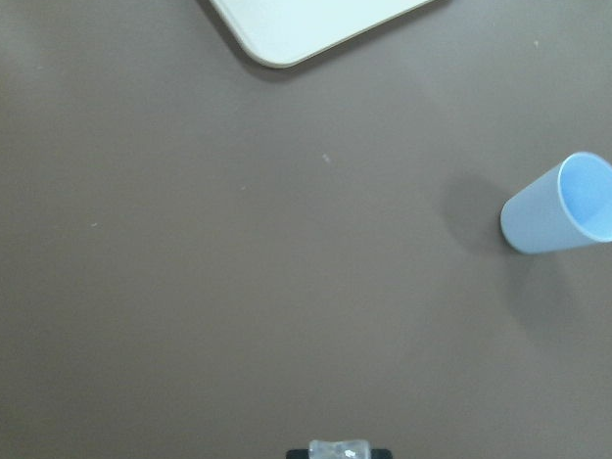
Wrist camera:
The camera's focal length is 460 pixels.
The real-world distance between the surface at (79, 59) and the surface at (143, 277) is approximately 18.4 cm.
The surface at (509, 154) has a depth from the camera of 45.7 cm.
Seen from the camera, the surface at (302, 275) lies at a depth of 36.0 cm.
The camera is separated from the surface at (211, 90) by 38.6 cm.
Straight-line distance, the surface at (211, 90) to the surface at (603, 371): 43.1 cm.
